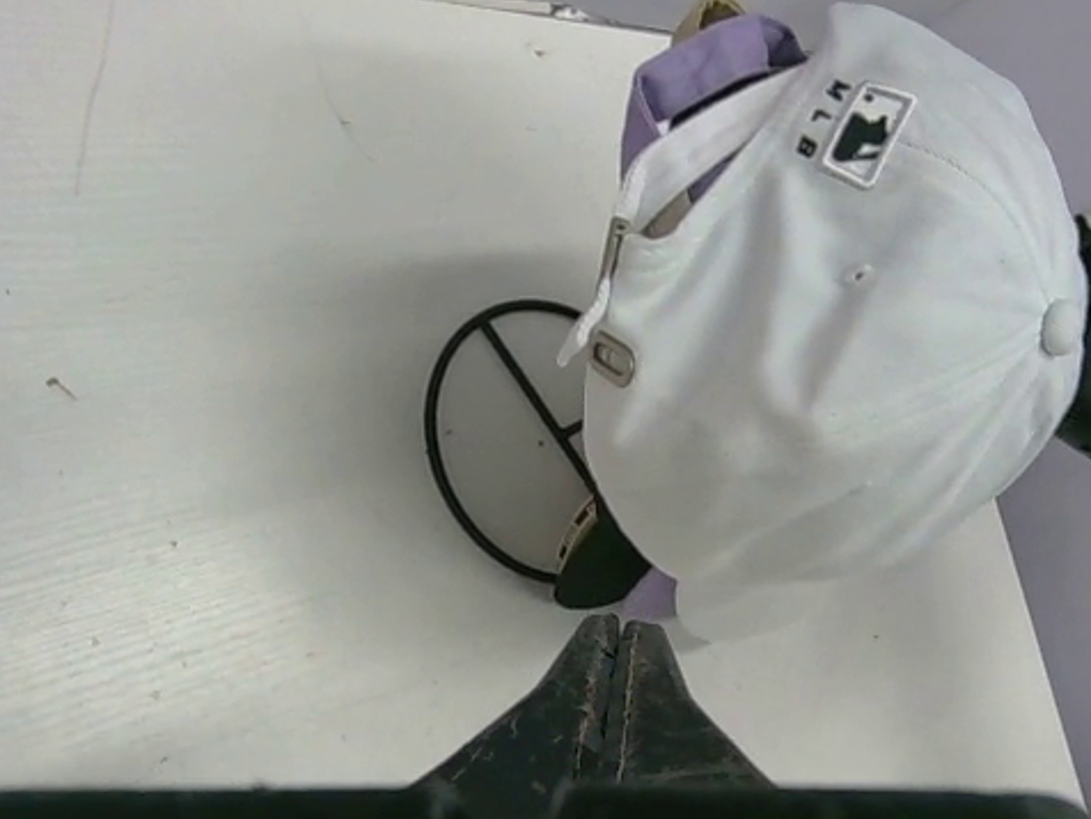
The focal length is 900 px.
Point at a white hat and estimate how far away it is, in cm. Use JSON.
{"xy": [830, 365], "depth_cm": 24.0}
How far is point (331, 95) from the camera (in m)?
0.403
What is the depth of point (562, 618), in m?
0.434
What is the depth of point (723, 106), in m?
0.255
